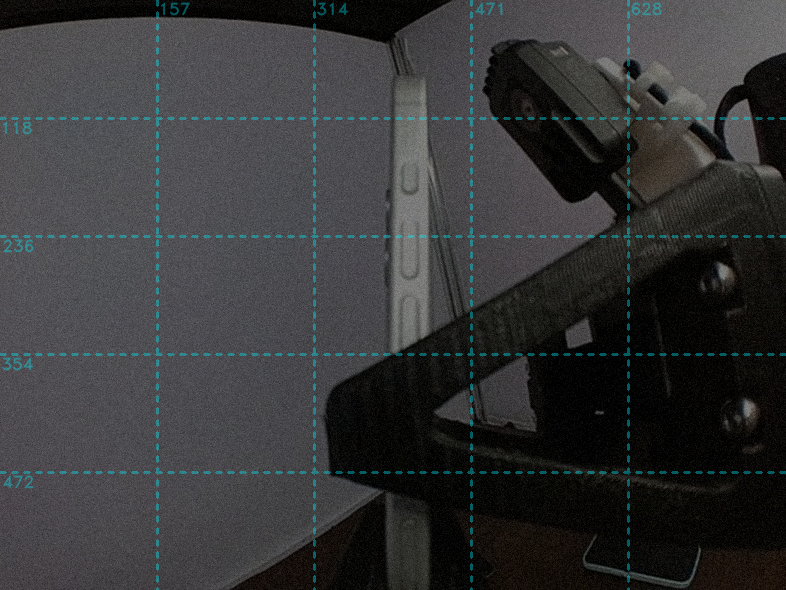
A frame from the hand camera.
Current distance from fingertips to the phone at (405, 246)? Around 0.067 meters.
